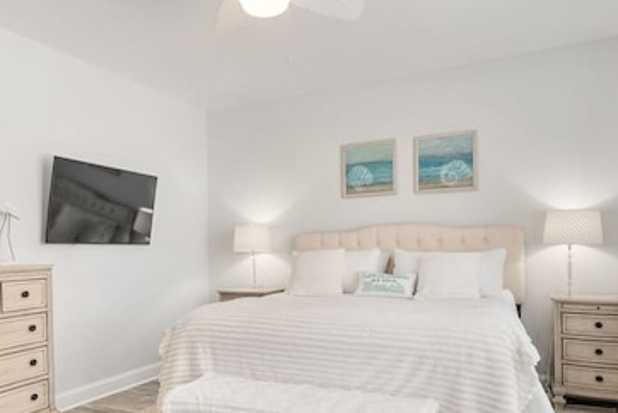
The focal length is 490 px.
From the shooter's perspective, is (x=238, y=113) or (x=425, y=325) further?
(x=238, y=113)

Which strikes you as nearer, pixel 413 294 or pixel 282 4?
pixel 282 4

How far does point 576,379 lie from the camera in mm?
3716

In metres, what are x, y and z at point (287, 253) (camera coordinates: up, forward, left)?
(-0.53, 5.30, 0.25)

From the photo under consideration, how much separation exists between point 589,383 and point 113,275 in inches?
156

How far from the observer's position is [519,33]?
4091mm

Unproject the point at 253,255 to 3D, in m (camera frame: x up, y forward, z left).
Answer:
(-0.56, 5.46, 0.64)

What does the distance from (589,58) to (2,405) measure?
506cm

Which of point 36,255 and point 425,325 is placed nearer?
point 425,325

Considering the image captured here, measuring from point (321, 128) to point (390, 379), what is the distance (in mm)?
3240

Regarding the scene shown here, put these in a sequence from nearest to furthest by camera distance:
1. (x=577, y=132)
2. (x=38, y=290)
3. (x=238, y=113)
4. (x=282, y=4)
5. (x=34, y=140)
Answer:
(x=282, y=4)
(x=38, y=290)
(x=34, y=140)
(x=577, y=132)
(x=238, y=113)

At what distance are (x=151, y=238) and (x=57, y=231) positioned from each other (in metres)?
1.14

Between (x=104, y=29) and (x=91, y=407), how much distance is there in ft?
9.63

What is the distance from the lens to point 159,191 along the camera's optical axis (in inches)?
195

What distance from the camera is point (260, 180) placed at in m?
5.51

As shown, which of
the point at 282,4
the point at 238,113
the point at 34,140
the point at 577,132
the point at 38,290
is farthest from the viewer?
the point at 238,113

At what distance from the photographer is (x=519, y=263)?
4308 millimetres

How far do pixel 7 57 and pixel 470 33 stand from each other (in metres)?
3.46

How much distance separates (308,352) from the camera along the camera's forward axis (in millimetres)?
2742

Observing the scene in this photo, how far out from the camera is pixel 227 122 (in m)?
5.72

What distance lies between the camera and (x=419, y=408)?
224 cm

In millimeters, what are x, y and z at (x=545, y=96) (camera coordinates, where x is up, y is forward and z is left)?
(911, 4477, -1994)

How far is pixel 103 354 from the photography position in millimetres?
4085
